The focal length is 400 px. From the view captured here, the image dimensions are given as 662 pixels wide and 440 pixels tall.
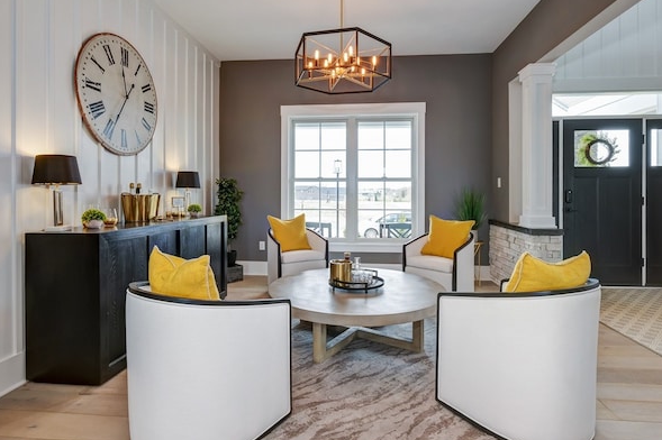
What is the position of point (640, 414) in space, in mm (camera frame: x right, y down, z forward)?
(1584, 999, 2013)

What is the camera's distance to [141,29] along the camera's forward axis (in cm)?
383

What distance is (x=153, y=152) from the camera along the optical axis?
4.10m

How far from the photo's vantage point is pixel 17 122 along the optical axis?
2.44 metres

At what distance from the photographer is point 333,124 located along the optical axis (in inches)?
230

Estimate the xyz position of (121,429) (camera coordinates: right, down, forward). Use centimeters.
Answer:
(-101, 101, 192)

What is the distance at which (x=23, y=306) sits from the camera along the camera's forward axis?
2.44 metres

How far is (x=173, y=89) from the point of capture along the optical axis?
4.46 meters

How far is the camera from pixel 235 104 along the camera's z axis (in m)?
5.88

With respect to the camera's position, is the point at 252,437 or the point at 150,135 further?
the point at 150,135

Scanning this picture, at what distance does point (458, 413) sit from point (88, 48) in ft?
11.5

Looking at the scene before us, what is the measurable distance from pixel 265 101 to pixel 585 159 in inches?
170

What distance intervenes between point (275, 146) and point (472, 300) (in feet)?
14.9

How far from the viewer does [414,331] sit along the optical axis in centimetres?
282

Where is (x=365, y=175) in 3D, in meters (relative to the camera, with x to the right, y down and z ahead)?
(0.51, -0.65, 5.81)

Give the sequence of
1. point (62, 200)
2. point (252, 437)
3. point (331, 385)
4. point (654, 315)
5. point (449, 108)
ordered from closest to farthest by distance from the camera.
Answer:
1. point (252, 437)
2. point (331, 385)
3. point (62, 200)
4. point (654, 315)
5. point (449, 108)

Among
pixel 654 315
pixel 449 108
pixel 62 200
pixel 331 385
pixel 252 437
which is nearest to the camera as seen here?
pixel 252 437

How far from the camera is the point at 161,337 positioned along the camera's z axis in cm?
153

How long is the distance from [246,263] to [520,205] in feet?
12.5

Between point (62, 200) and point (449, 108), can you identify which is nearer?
point (62, 200)

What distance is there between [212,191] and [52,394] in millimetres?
3683

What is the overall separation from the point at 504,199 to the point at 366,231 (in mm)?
1895
